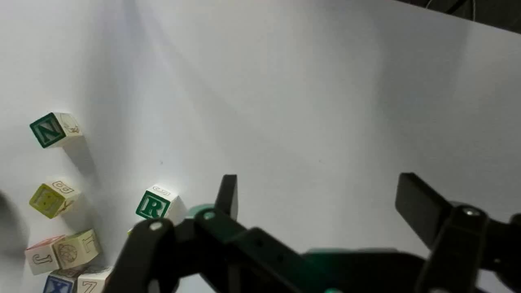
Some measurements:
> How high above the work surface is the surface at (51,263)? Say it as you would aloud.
thirty-four millimetres
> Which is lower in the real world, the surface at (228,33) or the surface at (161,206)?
the surface at (228,33)
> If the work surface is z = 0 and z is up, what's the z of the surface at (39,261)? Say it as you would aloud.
thirty-four millimetres
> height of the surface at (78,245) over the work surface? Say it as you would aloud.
thirty-one millimetres
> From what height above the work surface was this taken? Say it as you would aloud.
three hundred forty-seven millimetres
